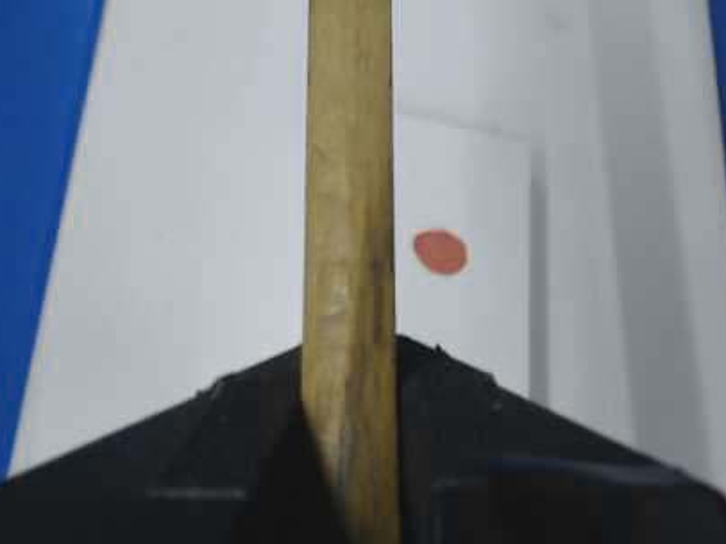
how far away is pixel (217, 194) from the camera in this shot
35 centimeters.
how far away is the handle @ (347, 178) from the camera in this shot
12 centimeters.
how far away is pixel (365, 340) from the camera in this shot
12 centimeters.
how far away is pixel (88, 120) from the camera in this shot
35 centimeters.
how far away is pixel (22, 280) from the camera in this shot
33 centimeters.
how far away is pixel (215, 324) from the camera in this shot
33 centimeters.
